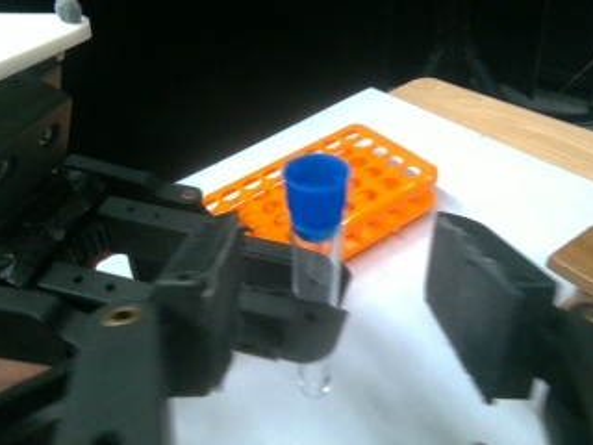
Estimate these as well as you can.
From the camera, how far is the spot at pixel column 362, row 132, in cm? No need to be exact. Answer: 40
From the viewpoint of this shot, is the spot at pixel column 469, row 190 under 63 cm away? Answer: Yes
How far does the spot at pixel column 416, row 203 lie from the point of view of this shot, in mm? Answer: 352
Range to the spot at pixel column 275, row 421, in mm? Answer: 260
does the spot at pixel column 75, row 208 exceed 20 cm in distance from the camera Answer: No
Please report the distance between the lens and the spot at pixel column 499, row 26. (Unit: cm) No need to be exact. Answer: 133
